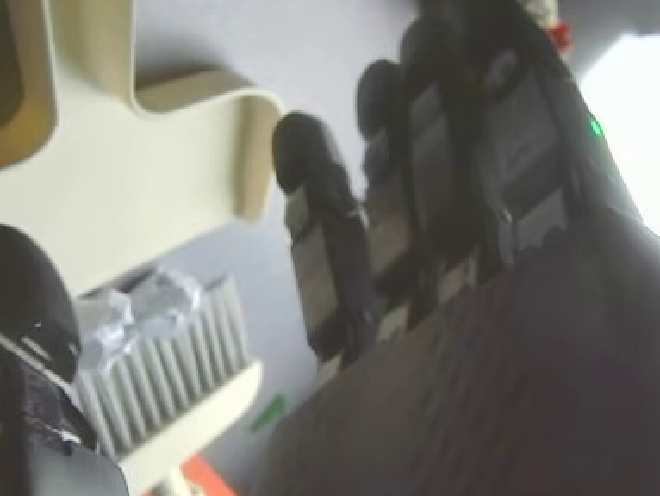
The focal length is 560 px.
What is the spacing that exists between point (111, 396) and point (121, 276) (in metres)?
0.074

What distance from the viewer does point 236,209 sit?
295mm

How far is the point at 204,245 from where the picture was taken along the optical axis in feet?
0.996

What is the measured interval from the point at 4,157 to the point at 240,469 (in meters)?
0.578

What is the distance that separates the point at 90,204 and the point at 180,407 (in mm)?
162

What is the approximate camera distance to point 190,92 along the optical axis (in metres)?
0.206

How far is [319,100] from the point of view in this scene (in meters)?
0.295

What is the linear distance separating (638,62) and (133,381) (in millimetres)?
350

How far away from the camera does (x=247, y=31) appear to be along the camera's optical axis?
0.741 ft

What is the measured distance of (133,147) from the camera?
0.218m

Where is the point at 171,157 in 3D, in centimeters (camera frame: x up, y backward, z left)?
(3.7, -23.7, 6.4)

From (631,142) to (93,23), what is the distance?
13.58 inches

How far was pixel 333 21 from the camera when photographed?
0.858 feet

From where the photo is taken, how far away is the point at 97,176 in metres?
0.216

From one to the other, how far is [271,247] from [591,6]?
0.255 m

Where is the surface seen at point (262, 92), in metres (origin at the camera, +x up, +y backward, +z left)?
(0.063, -0.226, 0.027)

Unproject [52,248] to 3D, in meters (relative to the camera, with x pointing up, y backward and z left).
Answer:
(0.000, -0.224, 0.104)

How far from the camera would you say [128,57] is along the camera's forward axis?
0.168 meters
